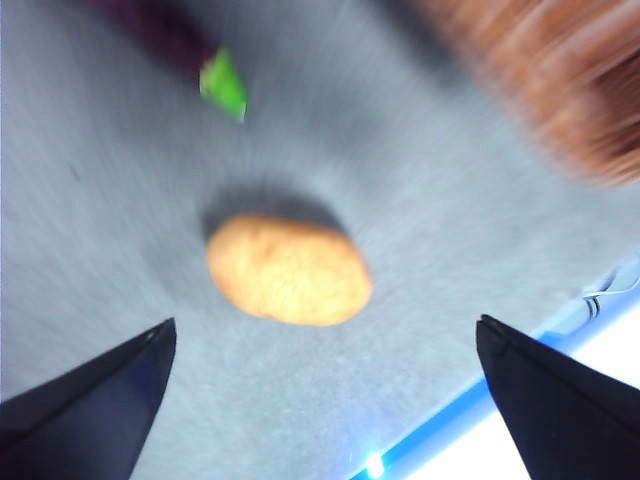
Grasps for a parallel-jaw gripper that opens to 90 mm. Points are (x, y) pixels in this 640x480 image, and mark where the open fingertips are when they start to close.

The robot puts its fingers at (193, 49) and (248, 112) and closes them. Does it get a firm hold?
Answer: No

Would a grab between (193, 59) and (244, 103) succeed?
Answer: No

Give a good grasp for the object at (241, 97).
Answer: [[187, 98], [250, 64]]

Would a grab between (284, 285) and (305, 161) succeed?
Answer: No

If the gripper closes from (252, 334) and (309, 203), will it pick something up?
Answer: Yes

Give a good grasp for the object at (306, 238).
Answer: [[275, 335], [302, 206]]

